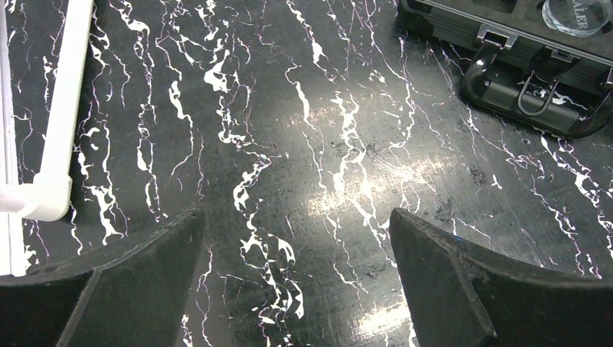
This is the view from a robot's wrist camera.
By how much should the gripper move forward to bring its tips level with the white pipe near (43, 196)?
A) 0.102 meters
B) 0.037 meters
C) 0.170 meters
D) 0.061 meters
A) 0.102 meters
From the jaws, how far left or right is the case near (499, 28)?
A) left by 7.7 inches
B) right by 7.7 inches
B) right by 7.7 inches
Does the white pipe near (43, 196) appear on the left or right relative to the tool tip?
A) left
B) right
A) left
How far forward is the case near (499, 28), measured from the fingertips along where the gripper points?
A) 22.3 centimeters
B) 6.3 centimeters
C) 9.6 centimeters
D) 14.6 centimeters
A) 22.3 centimeters
